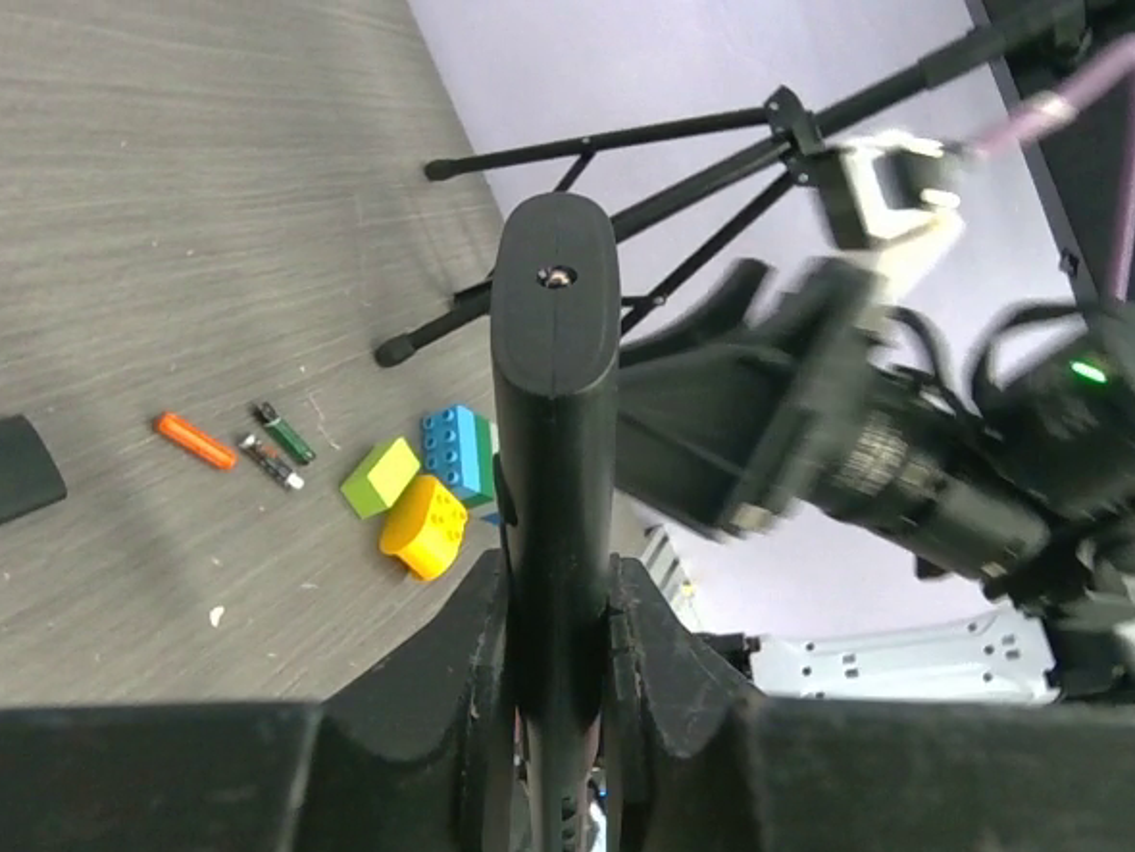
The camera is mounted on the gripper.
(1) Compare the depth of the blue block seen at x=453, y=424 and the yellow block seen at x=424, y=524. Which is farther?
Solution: blue block
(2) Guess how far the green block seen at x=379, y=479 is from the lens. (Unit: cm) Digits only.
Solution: 50.7
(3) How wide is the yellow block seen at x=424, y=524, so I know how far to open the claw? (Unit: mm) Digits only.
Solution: 49
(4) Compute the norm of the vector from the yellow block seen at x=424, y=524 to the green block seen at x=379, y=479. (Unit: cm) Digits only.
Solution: 3.8
